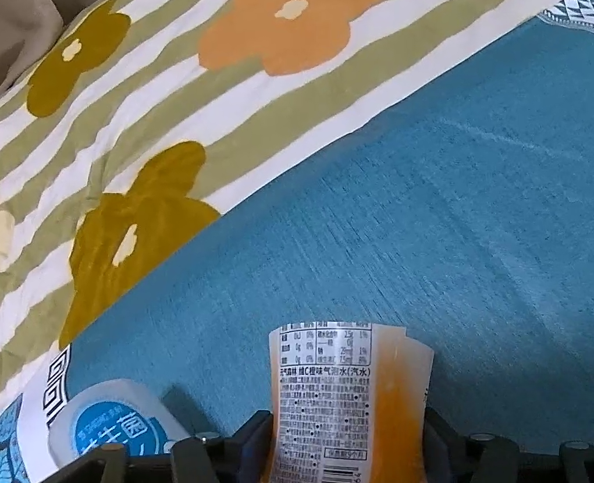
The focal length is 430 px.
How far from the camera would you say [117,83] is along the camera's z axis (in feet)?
2.116

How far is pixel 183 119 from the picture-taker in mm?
558

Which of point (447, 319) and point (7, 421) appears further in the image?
point (7, 421)

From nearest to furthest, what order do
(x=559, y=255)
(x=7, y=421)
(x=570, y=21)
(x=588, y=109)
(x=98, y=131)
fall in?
(x=559, y=255) → (x=588, y=109) → (x=570, y=21) → (x=7, y=421) → (x=98, y=131)

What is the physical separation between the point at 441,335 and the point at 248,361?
0.088 metres

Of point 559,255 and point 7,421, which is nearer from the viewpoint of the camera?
point 559,255

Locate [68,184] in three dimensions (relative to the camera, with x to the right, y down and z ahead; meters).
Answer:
(-0.355, -0.101, 0.610)

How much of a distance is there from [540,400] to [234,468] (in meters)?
0.125

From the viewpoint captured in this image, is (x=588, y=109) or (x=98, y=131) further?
(x=98, y=131)

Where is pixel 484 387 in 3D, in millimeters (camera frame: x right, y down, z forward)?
(75, 57, 155)

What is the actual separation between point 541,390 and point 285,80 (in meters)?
0.475

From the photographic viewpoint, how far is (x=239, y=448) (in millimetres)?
102

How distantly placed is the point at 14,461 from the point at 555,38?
44.6 centimetres

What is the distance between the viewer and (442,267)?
182 mm

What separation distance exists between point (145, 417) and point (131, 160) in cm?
48.1

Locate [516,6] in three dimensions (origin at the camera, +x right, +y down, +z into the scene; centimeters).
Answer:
(25.9, -31.3, 44.1)

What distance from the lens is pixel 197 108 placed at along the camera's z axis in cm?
55.6

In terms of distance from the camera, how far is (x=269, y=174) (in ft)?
1.566

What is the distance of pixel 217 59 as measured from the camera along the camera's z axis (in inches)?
23.02

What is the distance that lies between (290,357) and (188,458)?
4.8cm

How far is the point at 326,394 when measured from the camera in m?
0.116

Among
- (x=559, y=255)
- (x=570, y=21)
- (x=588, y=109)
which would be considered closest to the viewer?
(x=559, y=255)

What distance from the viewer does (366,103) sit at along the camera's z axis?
47.4 centimetres
